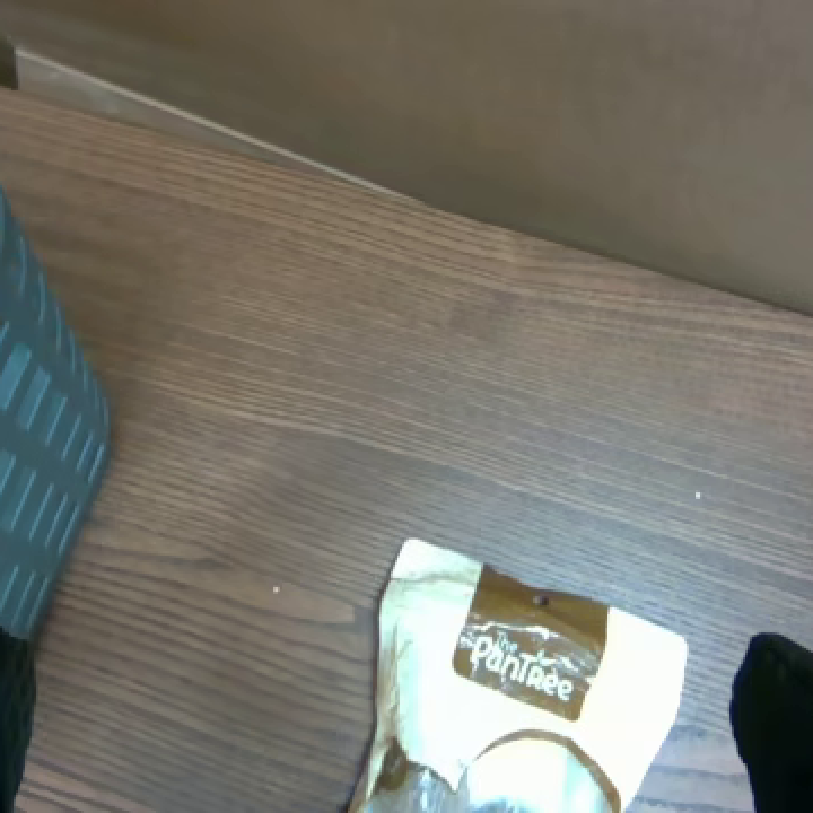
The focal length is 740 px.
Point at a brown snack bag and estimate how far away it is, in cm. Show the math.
Position in the image: (531, 678)
Edge pixels: (378, 675), (673, 717)
Span in pixels = √((673 − 378)² + (717 − 675)²) = 298 px
Actual span ≈ 14.8 cm
Distance = focal length × actual span / span in pixels = 740 × 14.8 / 298 = 36.8 cm
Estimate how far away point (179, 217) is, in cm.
47.7
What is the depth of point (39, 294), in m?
0.264
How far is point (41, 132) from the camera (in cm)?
50.1
